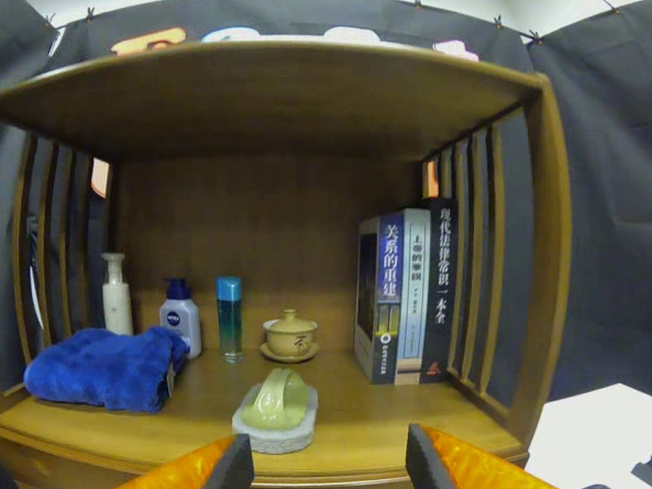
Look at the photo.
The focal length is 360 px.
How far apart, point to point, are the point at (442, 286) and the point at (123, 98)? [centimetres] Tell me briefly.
The point at (442, 286) and the point at (123, 98) sit about 46.1cm from each other.

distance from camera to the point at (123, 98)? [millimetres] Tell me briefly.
From the lens, the point at (123, 98) is about 319mm away.

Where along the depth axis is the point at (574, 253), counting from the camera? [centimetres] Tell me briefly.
The camera is separated from the point at (574, 253) by 102.5cm.

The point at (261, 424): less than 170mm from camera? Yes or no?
No.

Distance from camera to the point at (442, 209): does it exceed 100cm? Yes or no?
No.

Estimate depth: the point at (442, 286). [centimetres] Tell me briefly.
The distance between the lens and the point at (442, 286) is 44.3cm.

